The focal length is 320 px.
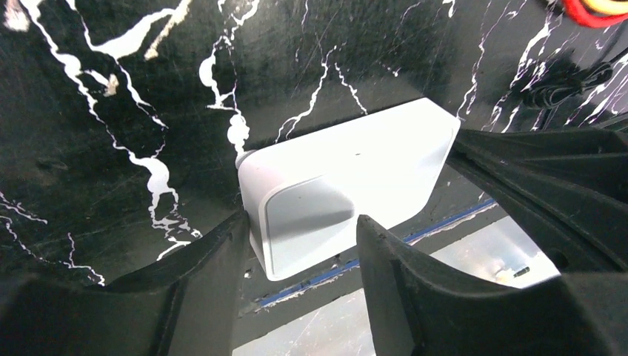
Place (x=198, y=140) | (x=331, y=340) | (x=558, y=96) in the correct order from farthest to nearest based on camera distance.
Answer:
(x=331, y=340)
(x=558, y=96)
(x=198, y=140)

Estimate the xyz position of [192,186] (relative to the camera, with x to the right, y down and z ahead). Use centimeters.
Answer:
(-4.7, 0.2, 12.8)

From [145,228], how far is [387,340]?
10.2cm

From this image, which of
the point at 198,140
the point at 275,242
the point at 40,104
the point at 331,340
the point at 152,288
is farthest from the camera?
the point at 331,340

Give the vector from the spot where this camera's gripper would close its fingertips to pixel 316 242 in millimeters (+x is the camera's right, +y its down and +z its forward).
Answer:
(6, 12, 5)

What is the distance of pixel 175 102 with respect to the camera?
0.102 meters

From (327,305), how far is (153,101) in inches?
10.04

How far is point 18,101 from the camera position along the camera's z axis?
0.082 m

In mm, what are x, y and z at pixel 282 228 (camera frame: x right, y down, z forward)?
(-11, 19, 132)

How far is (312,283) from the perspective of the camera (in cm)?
24.9

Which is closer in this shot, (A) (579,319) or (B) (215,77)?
(A) (579,319)

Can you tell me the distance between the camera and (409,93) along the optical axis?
15.3cm

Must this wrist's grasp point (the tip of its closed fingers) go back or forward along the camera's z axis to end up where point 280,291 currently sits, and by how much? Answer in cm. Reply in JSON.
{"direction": "forward", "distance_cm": 8.6}

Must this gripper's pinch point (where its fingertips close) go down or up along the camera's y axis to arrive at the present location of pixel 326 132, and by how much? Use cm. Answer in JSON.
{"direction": "up", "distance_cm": 3.9}

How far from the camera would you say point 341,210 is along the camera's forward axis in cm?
14.6

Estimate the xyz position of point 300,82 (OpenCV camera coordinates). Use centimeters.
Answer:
(-0.3, -3.7, 11.9)

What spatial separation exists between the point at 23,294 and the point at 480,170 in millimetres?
182

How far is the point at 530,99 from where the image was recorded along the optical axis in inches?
8.24

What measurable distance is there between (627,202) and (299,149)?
0.147 m

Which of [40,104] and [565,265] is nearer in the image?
[40,104]

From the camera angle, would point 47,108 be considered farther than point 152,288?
Yes

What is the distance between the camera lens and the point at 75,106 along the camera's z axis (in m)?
0.089

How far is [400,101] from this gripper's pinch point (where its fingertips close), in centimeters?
7.3

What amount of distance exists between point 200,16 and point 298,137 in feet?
0.199

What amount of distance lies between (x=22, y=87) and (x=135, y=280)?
2.28 inches

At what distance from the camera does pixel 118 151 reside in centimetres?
10.4

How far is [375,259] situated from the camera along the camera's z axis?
0.334 ft
